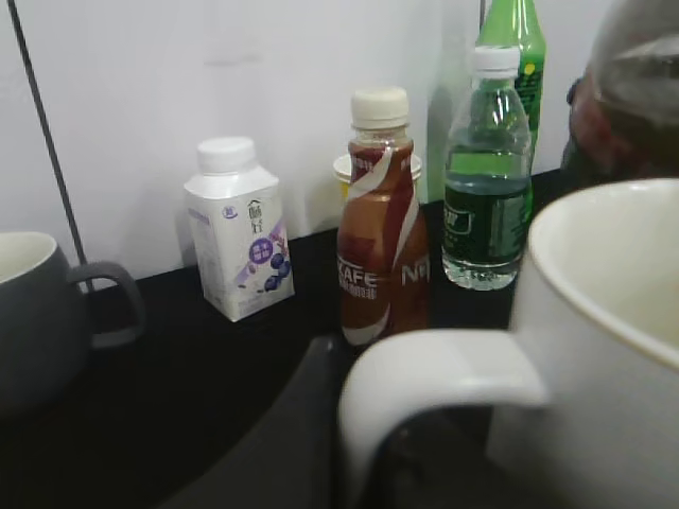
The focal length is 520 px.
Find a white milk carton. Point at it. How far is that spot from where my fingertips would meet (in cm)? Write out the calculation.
Where the fingertips would meet: pixel (351, 391), depth ≈ 12.0 cm
White milk carton: pixel (231, 198), depth ≈ 34.9 cm
Forward = object depth - fingertip depth = 34.9 - 12.0 = 22.9 cm
Right of the fingertips ≈ -7.5 cm
Down from the fingertips ≈ -6.1 cm
Total distance = √(forward² + right² + down²) = √(22.9² + (-7.5)² + (-6.1)²) = 24.9 cm
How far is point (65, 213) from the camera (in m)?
0.40
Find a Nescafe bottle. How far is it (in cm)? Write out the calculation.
Pixel: (383, 246)
Opposite edges: (343, 218), (421, 214)
Apparent span = √((421 - 343)² + (218 - 214)²) = 78 px
Real span ≈ 4.6 cm
Distance = focal length · real span / apparent span = 520 · 4.6 / 78 = 30.7 cm
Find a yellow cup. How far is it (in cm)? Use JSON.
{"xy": [343, 163], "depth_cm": 43.6}
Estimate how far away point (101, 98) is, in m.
0.39
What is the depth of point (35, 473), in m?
0.26
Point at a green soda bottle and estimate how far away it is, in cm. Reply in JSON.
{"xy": [512, 25], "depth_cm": 44.5}
